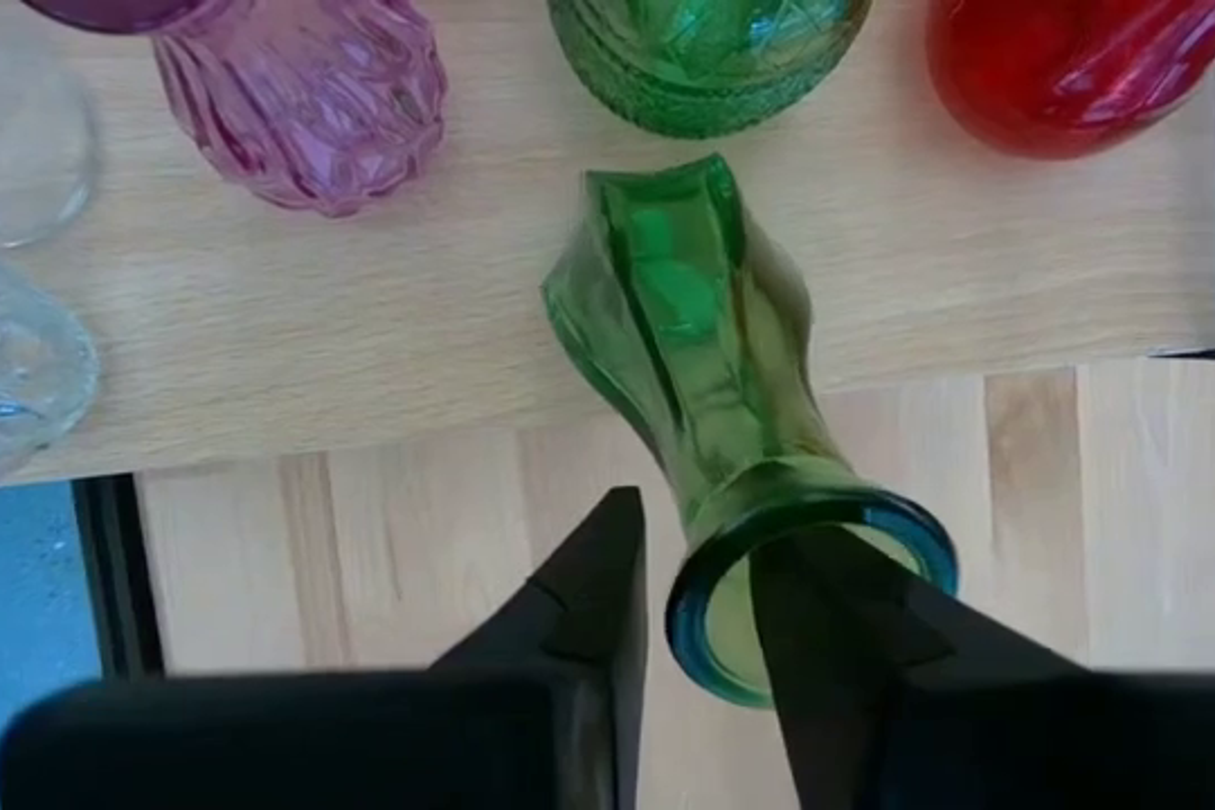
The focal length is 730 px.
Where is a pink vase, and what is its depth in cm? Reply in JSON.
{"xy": [307, 86], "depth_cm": 13.1}
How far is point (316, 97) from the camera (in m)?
0.134
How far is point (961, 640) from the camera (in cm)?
6.3
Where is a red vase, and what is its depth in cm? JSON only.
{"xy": [1060, 70], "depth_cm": 17.5}
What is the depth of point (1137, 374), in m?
0.377
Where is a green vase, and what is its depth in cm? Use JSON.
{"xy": [696, 66], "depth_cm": 14.9}
